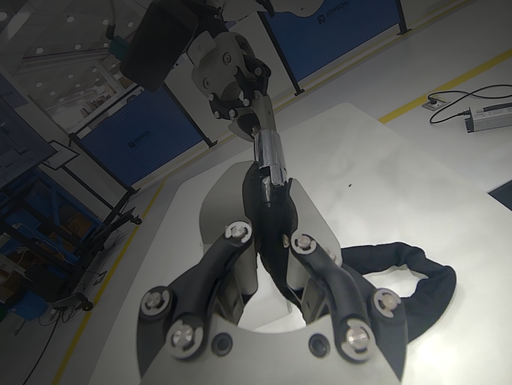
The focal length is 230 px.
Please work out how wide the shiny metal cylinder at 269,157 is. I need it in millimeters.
About 16 mm.
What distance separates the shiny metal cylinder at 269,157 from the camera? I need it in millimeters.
About 125 mm.
